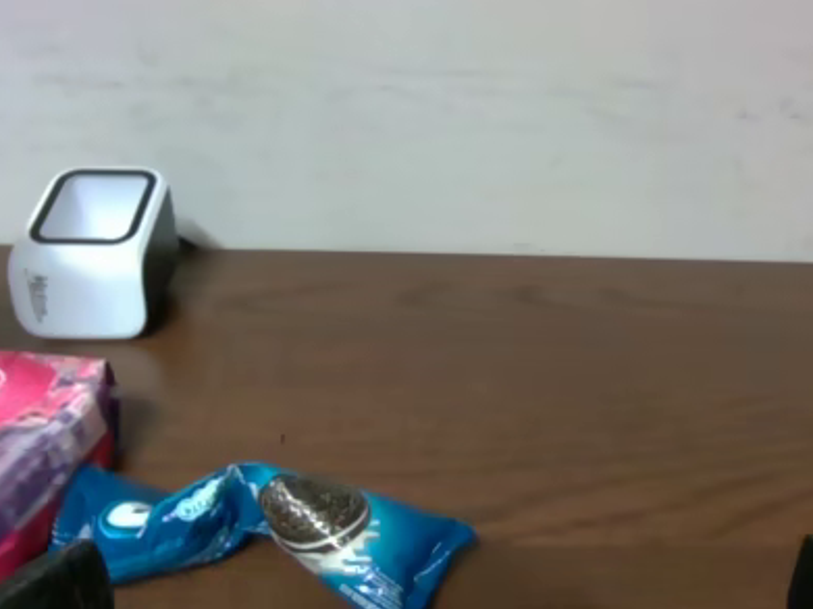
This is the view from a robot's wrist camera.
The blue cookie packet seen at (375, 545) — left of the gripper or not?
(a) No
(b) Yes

b

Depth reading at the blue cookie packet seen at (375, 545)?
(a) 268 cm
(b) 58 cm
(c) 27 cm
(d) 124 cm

c

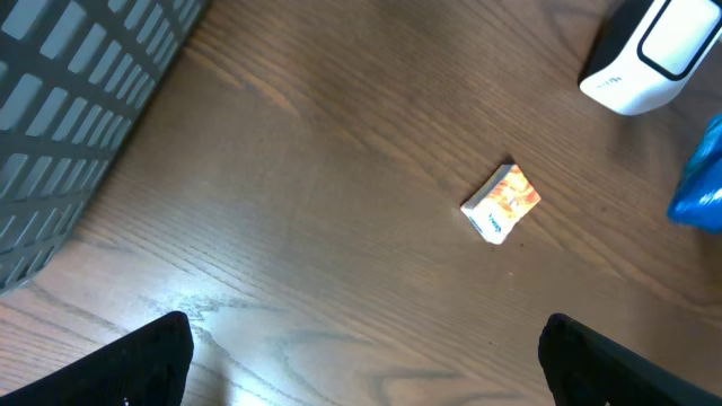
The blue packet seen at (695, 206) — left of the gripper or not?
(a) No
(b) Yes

a

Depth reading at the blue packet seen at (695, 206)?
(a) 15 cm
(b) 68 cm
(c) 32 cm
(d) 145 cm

c

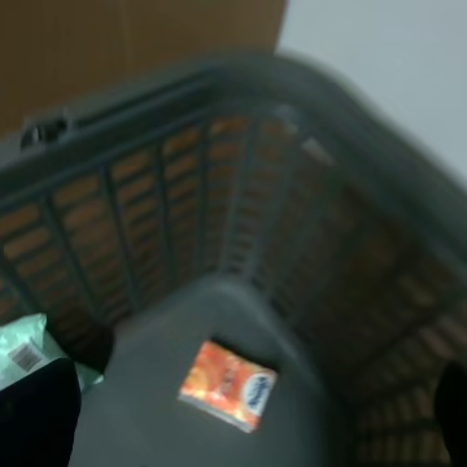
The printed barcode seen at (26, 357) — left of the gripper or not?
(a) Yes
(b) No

a

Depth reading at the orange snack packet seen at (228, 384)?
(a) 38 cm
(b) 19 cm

a

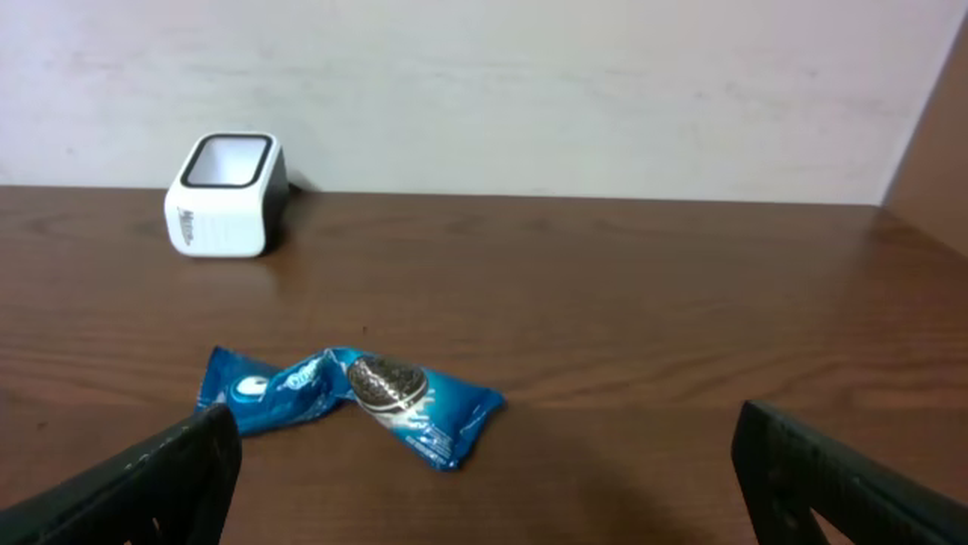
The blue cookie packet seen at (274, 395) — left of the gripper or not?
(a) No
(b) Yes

b

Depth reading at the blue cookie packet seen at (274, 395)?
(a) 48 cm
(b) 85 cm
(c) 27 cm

c

